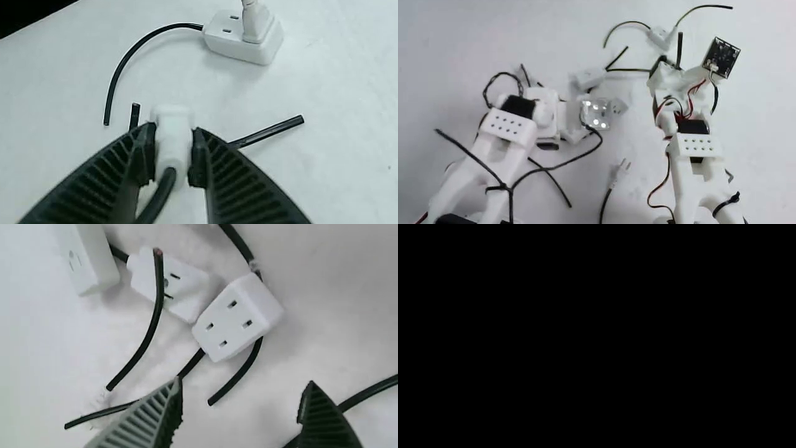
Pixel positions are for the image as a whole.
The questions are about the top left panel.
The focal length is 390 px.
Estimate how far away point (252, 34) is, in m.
0.242
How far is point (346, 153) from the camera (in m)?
0.211
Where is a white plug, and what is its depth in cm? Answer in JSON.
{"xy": [172, 123], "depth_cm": 13.9}
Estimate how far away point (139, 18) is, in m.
0.340
